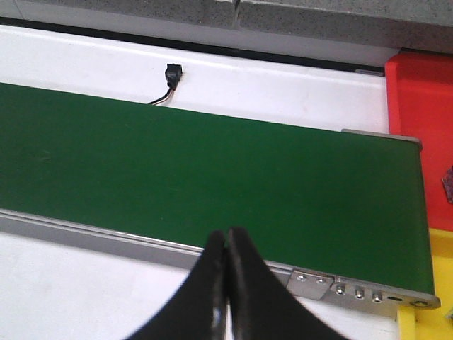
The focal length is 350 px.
Q: As the frame is displayed, does the yellow tray near (419, 324) sit down or up from the small black connector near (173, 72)?
A: down
Q: Which direction in the image should the small black connector move to be in line with the gripper? Say right or left.
A: right
Q: quick one: does the small black connector move right or left to get to the yellow tray near (419, 324)?
A: right
Q: The yellow tray near (419, 324) is the goal; which way does the small black connector move relative to the camera: farther or closer?
A: closer
